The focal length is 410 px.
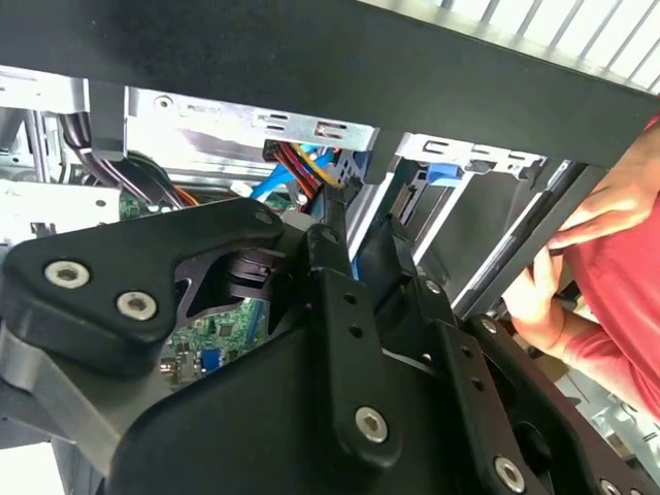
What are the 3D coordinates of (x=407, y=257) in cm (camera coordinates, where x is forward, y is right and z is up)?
(13.9, 2.7, -0.4)

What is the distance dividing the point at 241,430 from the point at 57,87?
0.344 ft

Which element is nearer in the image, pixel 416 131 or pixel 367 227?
pixel 416 131

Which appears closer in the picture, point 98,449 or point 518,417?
point 98,449

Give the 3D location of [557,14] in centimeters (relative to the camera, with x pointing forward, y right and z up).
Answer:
(33.5, 19.0, 19.1)

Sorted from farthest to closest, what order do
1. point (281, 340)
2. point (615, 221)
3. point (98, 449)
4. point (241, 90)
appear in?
point (615, 221), point (241, 90), point (281, 340), point (98, 449)

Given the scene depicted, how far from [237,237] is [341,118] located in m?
0.061

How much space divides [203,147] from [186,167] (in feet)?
0.070

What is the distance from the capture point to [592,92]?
164mm

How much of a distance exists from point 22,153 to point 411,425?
0.937 ft

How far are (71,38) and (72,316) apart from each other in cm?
7.6

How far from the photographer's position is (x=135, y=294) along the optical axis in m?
0.072

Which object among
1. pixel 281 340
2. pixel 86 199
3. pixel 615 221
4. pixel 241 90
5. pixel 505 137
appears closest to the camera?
pixel 281 340

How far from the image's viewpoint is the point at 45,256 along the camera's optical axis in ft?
0.228

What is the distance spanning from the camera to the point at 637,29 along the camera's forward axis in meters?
0.369

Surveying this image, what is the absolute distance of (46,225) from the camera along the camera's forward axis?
0.145 m

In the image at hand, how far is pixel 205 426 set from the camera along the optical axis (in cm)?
6.1

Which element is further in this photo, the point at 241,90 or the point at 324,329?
the point at 241,90

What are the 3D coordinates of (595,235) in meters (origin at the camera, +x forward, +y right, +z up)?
(0.458, 0.302, 0.010)

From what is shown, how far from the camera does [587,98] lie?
0.543 feet

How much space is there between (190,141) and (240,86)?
213mm

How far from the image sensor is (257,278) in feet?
0.390

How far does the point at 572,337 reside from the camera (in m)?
0.729
